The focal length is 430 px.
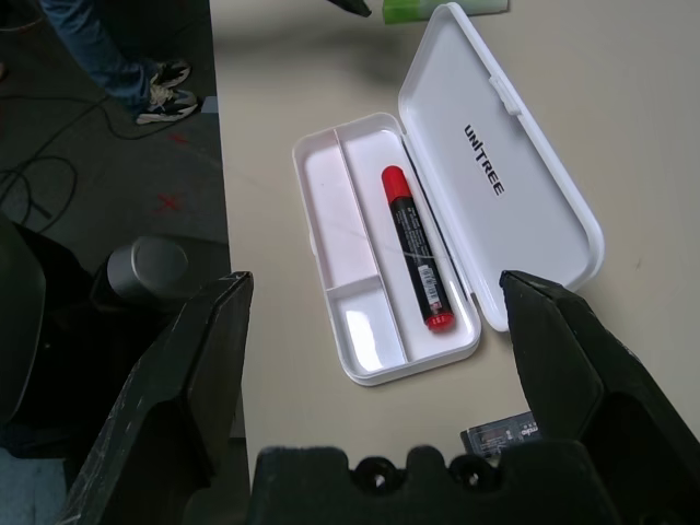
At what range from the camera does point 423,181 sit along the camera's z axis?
11.66 inches

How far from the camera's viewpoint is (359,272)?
28.6 centimetres

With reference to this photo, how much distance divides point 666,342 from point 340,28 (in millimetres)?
363

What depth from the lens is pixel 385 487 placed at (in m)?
0.059

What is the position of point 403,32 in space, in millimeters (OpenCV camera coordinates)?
(53, -208, 387)

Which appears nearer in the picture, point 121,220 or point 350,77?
point 350,77

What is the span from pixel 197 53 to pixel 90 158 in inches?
22.64

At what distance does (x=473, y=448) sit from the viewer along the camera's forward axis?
22.0 centimetres

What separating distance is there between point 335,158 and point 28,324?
0.235 metres

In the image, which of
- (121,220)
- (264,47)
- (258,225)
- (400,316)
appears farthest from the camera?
(121,220)

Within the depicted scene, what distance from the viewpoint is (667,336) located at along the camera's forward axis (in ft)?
0.771

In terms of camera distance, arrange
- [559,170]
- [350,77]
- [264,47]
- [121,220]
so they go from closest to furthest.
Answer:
[559,170]
[350,77]
[264,47]
[121,220]

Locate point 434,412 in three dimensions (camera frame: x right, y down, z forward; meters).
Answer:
(0.051, 0.085, 0.243)

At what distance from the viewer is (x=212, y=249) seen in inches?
20.48

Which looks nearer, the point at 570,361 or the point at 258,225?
the point at 570,361

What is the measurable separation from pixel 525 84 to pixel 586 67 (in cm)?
4.7

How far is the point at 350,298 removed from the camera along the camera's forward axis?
280mm

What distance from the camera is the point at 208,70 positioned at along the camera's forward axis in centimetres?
161.9

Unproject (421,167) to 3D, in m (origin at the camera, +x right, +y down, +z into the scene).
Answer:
(0.054, -0.066, 0.300)

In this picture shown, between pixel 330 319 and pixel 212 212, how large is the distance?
1164 millimetres

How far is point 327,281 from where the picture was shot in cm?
28.9

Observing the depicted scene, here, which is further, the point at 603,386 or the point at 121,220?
the point at 121,220

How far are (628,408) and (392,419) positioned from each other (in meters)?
0.185
